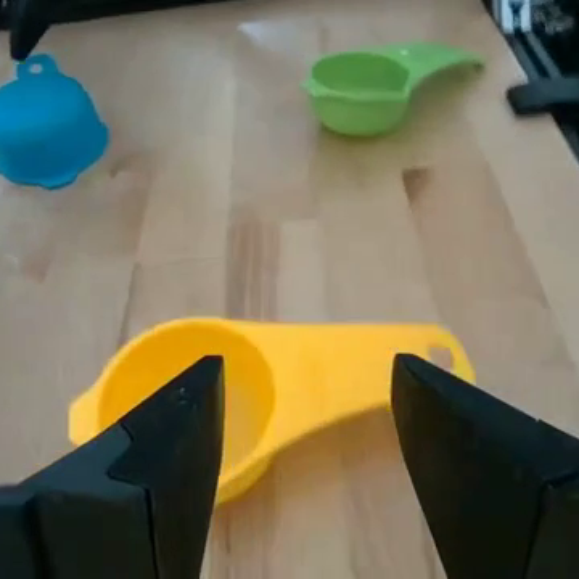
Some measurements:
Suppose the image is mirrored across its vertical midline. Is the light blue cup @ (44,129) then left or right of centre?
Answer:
right
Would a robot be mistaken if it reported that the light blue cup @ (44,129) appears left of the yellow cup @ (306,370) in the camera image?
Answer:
no
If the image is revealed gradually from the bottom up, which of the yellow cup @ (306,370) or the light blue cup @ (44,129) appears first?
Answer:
the yellow cup
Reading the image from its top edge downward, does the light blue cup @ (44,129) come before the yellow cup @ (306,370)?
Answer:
yes
